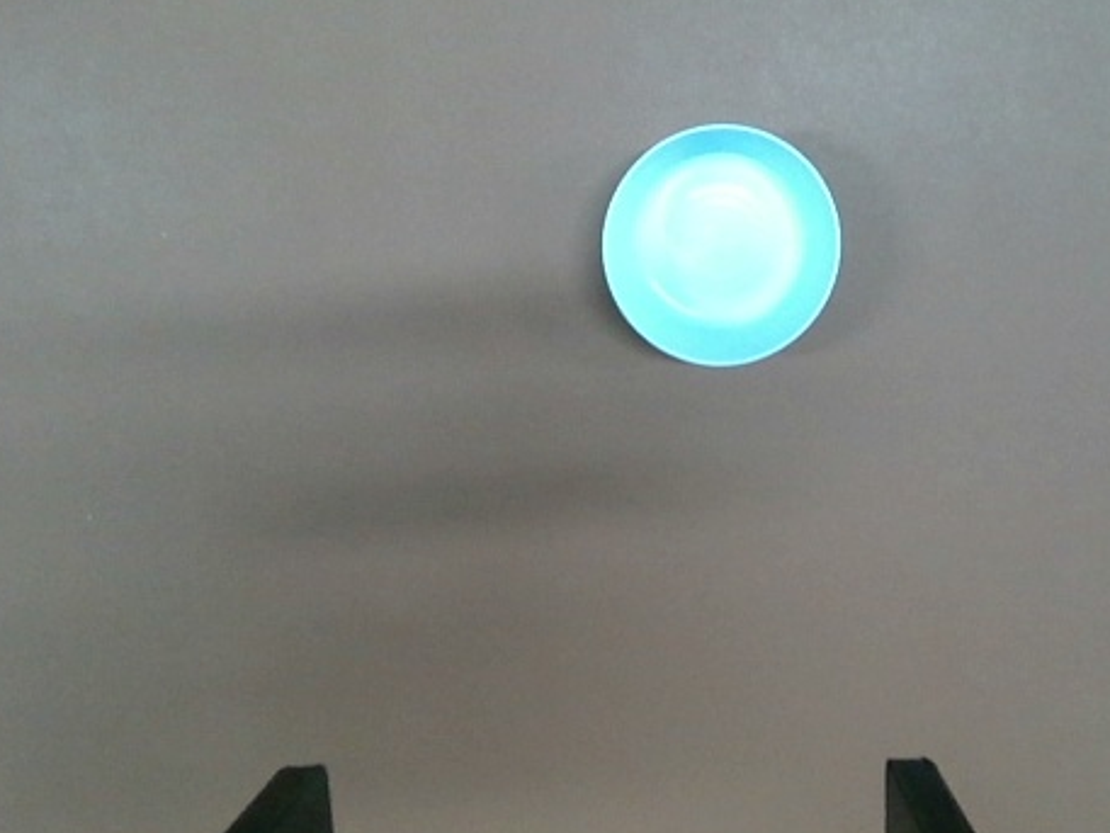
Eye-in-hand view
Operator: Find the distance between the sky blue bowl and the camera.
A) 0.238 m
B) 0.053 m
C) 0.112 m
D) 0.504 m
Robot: D
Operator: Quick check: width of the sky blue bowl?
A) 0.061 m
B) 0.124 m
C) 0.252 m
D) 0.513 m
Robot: B
